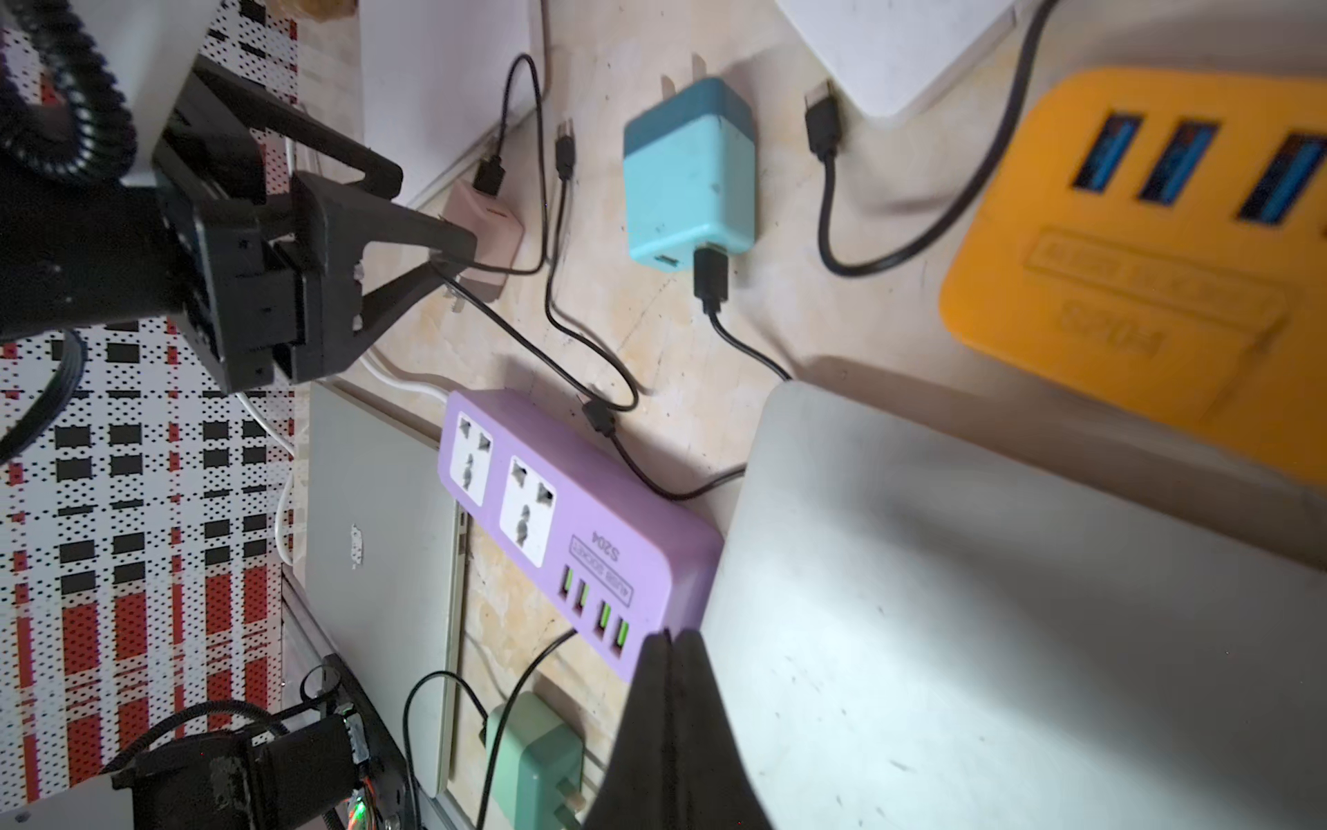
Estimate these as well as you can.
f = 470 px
**What's the length of the vector from the purple power strip at 573,530 to the orange power strip at 1150,274, in centimeters?**
16.6cm

**Which of the two, the orange power strip at 1150,274 or the purple power strip at 573,530, is further from the camera?**
The purple power strip

**Width of the purple power strip at 573,530 please. Give it in centimeters.**
6.0cm

